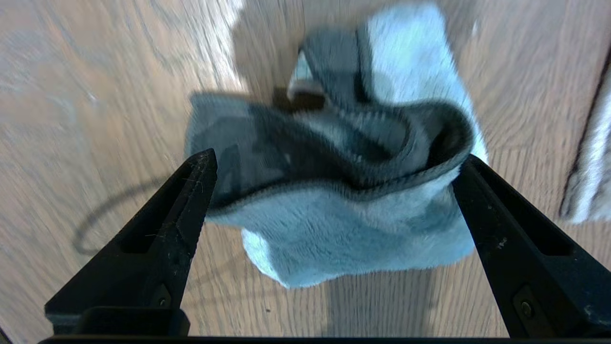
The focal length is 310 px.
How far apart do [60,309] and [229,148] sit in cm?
9.1

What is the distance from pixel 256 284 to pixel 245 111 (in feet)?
0.423

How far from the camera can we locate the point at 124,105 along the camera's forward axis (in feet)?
0.518

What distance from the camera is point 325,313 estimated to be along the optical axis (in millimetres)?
235

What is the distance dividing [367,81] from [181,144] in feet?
0.337

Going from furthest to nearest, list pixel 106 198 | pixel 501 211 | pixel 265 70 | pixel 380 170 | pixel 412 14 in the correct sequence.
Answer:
1. pixel 106 198
2. pixel 265 70
3. pixel 412 14
4. pixel 380 170
5. pixel 501 211

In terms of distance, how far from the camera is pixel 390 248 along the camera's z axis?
13.5 cm

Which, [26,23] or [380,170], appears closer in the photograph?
[380,170]

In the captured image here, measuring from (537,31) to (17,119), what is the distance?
0.858ft

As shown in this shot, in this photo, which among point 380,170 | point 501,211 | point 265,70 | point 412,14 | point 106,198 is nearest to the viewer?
point 501,211

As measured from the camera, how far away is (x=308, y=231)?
13.4 centimetres

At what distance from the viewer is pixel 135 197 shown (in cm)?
18.2

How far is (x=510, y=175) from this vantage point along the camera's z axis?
18.4cm

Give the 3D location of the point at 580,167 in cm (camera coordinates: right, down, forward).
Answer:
(16.1, -0.6, 18.2)

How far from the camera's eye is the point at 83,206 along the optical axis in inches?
7.22

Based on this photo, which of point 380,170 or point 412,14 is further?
point 412,14

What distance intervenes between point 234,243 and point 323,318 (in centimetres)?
9.6

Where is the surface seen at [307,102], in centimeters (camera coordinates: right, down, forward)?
(0.0, -3.9, 15.9)

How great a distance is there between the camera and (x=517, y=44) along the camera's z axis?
150mm

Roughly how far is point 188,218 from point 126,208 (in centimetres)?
11.7

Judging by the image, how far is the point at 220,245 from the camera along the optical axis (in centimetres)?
20.2

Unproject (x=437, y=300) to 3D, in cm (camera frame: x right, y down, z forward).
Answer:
(9.8, 9.2, 23.4)
